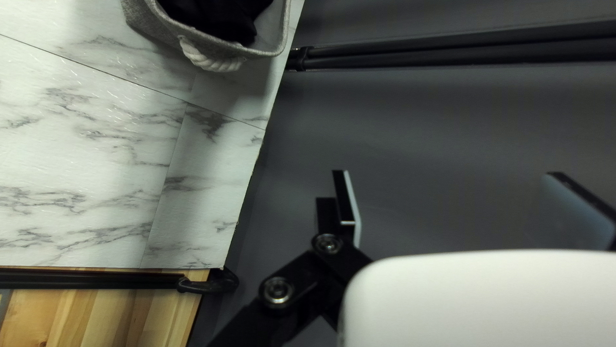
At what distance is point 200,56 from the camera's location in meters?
0.435

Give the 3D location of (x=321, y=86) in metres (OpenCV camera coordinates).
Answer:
(0.040, -0.153, 0.583)

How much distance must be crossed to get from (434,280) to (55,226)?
529mm

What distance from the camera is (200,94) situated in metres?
0.545

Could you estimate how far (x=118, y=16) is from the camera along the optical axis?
0.452 m

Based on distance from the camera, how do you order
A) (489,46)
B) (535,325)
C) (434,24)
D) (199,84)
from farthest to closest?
(199,84)
(434,24)
(489,46)
(535,325)

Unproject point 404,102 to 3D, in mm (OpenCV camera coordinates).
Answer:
(144, -99, 460)

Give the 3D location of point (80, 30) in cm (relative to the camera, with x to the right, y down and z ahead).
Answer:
(-27.8, -18.4, 43.0)

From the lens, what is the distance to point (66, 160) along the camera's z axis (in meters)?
0.451

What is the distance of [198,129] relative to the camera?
55.6 cm

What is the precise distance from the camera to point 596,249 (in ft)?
0.367

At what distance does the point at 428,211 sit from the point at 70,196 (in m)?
0.473

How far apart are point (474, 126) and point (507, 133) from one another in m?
0.036

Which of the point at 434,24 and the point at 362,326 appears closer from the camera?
the point at 362,326

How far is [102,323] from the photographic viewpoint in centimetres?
52.6

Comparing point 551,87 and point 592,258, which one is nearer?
point 592,258

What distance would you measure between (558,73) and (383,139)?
20.4cm

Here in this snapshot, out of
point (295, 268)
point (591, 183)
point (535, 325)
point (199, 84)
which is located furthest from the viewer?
point (199, 84)

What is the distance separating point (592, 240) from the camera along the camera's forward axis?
11.5 centimetres

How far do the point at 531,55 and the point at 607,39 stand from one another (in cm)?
5.9

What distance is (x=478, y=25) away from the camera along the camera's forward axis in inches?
16.26

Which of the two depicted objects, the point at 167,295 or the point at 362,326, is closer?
the point at 362,326

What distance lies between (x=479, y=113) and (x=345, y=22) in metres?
0.305
